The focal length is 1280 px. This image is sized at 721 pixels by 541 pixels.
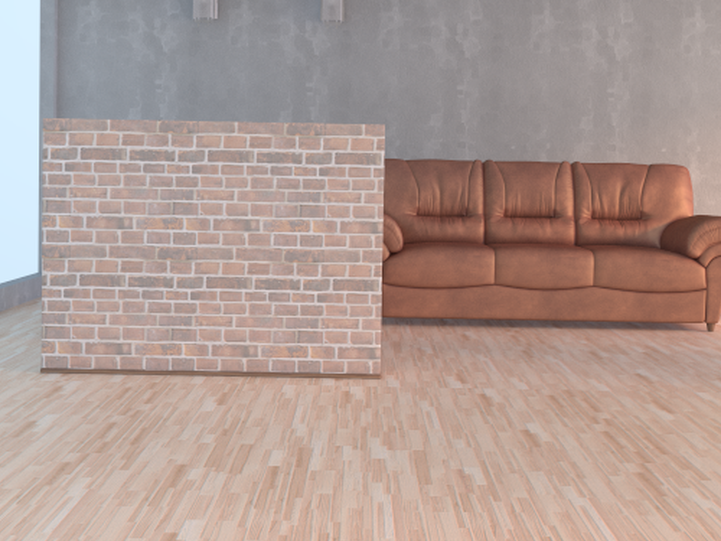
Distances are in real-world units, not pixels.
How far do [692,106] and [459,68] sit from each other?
165 cm

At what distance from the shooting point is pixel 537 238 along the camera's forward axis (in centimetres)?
779

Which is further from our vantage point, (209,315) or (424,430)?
(209,315)

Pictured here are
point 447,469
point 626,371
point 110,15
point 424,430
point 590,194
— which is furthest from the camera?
point 110,15

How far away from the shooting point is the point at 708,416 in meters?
4.63

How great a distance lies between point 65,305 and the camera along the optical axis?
5324mm

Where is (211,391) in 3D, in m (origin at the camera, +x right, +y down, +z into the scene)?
(-0.58, 0.47, 4.96)

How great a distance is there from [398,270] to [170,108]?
2544 millimetres

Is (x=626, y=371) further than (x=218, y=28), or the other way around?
(x=218, y=28)

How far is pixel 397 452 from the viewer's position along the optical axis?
3.92 meters

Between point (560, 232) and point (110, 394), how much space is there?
3.72 m

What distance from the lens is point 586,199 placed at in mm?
7897

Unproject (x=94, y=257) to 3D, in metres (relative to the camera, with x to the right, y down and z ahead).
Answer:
(-1.10, -0.05, 5.31)

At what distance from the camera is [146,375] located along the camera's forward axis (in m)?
5.31

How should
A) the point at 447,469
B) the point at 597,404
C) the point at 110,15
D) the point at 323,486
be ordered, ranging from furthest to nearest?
the point at 110,15 > the point at 597,404 > the point at 447,469 > the point at 323,486

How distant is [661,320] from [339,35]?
10.2ft

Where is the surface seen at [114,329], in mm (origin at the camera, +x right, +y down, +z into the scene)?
(-1023, 245, 5331)

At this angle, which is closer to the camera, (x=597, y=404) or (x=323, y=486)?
(x=323, y=486)

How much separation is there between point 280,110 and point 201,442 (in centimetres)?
515

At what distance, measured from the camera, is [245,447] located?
3.95 meters

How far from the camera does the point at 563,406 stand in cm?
478

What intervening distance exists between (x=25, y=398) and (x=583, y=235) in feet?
13.4

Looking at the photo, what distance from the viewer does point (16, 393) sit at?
4.84 metres
